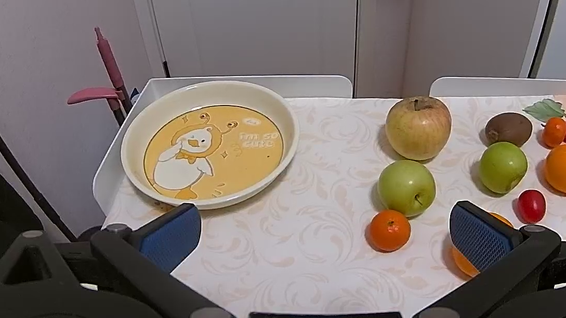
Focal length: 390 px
Is the green apple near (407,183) less wide than 1 in? Return a boolean.
False
From the camera's view, to reach the small orange near (565,164), which way must the cream plate near (210,143) travel horizontally?
right
The green apple is the target. Which way does the cream plate near (210,143) have to move in the image to reach it, right or left?
right
